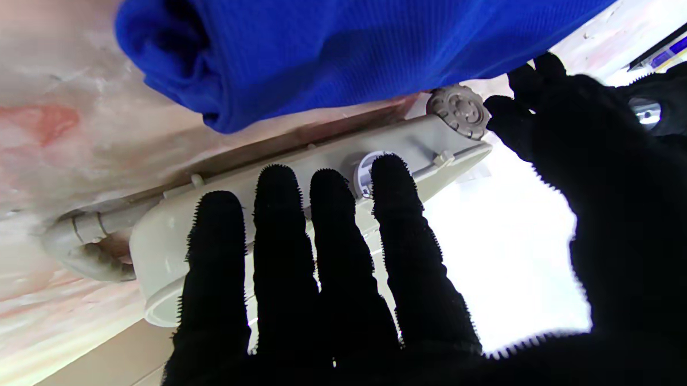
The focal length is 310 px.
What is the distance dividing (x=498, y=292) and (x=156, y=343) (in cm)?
59.8

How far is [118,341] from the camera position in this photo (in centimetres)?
38.6

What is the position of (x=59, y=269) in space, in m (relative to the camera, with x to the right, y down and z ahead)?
(-0.202, 0.054, 0.226)

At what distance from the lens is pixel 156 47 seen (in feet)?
0.307

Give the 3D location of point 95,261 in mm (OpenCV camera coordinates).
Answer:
(-161, 44, 207)

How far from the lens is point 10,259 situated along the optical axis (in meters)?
0.183

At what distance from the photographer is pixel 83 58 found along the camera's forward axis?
0.102 m

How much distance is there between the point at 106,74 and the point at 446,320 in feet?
0.454

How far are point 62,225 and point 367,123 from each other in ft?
0.687

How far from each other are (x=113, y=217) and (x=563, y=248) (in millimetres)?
881

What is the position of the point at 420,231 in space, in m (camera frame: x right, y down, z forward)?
(0.027, 0.013, 0.107)

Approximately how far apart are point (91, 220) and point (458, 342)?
7.84 inches

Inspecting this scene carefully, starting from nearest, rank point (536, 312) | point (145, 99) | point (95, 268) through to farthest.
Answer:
1. point (145, 99)
2. point (95, 268)
3. point (536, 312)

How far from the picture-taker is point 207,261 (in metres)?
0.106

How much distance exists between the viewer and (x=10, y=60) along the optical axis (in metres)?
0.092

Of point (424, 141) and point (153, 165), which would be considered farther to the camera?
point (424, 141)

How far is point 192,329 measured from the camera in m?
0.089

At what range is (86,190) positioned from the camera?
0.533 feet

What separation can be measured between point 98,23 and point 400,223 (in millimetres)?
113

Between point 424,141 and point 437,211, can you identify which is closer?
point 424,141

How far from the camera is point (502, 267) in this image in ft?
2.188

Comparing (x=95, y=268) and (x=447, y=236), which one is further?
(x=447, y=236)

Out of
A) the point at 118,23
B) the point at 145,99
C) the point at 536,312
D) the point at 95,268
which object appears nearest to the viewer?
the point at 118,23
